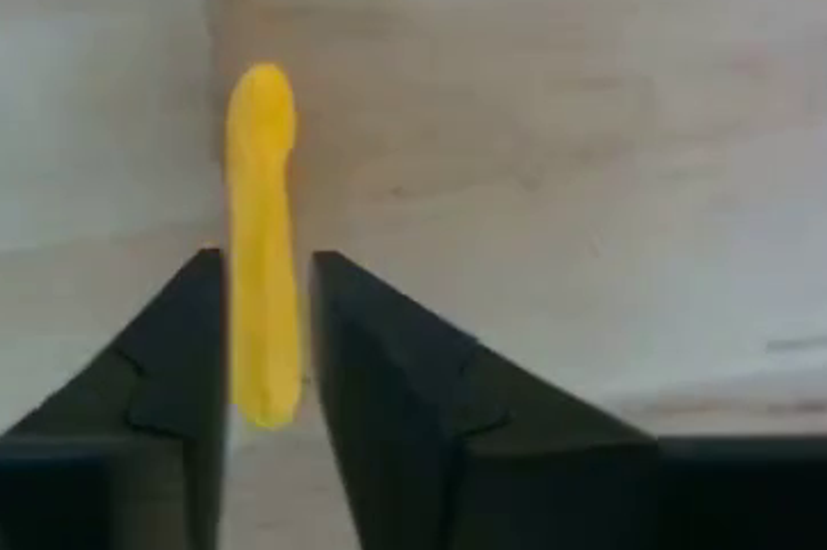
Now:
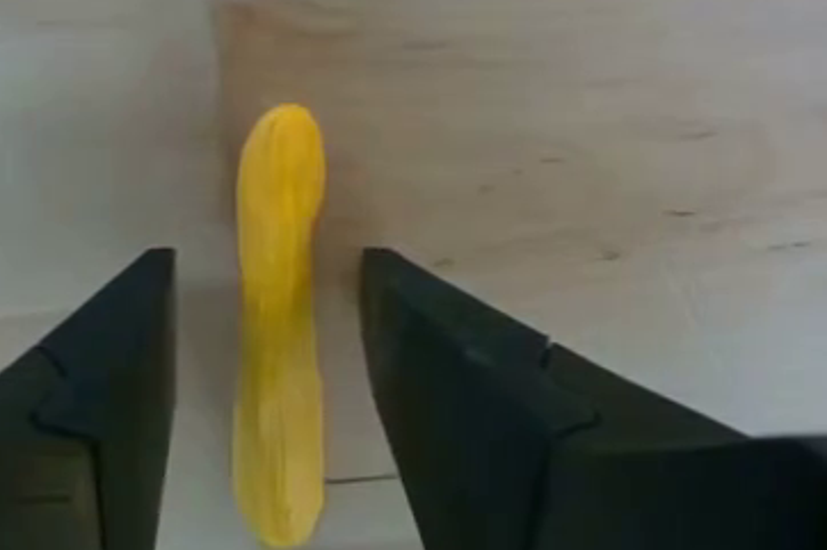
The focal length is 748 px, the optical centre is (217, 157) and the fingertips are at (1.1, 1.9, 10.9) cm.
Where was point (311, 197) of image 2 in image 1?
[285, 143]
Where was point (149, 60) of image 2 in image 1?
[156, 35]
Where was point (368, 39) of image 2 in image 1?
[331, 14]
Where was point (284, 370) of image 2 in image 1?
[266, 278]
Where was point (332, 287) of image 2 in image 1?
[303, 214]
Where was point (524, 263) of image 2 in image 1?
[458, 191]
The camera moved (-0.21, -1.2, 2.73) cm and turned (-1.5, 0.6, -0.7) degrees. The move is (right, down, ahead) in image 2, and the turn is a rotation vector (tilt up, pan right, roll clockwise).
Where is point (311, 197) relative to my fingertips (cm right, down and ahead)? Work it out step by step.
Same point in image 1: (285, 143)
Lens distortion: small
Without the rotation = (285, 143) rotated by (1.5, -0.6, 0.7) degrees = (277, 124)
Disparity in y = 124 - 197 = -73 px
Pixels from centre = 124 - 157 = -33 px
Depth = (focal length × move down - pixels from centre × move ahead) / disparity = (748 × (-1.2) - (-33) × 2.73) / (-73) = (-897.6 - (-90.09)) / (-73) = -807.51 / (-73) = 11.1 cm
Right of the camera = (x - centre x) × depth / focal length = (311 - 217) × 11.1 / 748 = 1.4 cm
Down from the camera = (y - centre y) × depth / focal length = (197 - 157) × 11.1 / 748 = 0.6 cm
Offset = (right, down, depth) - fingertips = (1.4, 0.6, 11.1) - (1.1, 1.9, 10.9) = (0.3, -1.3, 0.2) cm
Between the fingers? maybe
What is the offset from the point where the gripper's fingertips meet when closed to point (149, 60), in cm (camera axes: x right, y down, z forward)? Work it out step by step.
Same point in image 1: (156, 35)
Lens distortion: small
Without the rotation = (156, 35) rotated by (1.5, -0.6, 0.7) degrees = (149, 14)
Disparity in y = 14 - 60 = -46 px
Pixels from centre = 14 - 157 = -143 px
Depth = (focal length × move down - pixels from centre × move ahead) / disparity = (748 × (-1.2) - (-143) × 2.73) / (-46) = (-897.6 - (-390.39)) / (-46) = -507.21 / (-46) = 11.0 cm
Right of the camera = (x - centre x) × depth / focal length = (149 - 217) × 11.0 / 748 = -1.0 cm
Down from the camera = (y - centre y) × depth / focal length = (60 - 157) × 11.0 / 748 = -1.4 cm
Offset = (right, down, depth) - fingertips = (-1.0, -1.4, 11.0) - (1.1, 1.9, 10.9) = (-2.1, -3.3, 0.1) cm
Between the fingers? no
